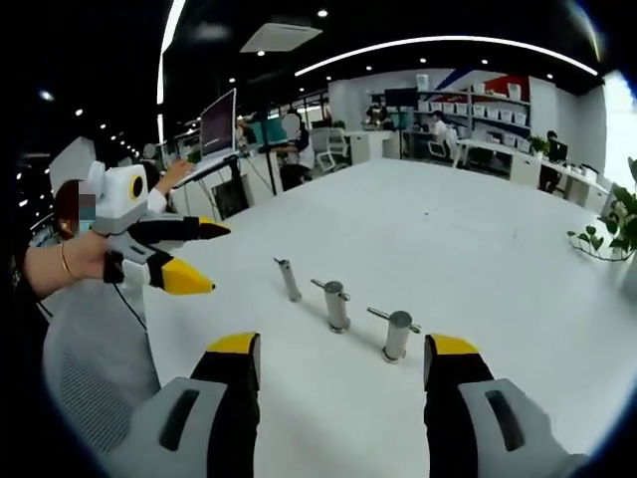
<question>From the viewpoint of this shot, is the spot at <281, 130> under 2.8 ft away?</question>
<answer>No.</answer>
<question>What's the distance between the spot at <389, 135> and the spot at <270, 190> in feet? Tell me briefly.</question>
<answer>Somewhere around 8.7 ft.</answer>
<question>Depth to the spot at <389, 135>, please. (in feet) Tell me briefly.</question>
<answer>11.6 ft from the camera.</answer>
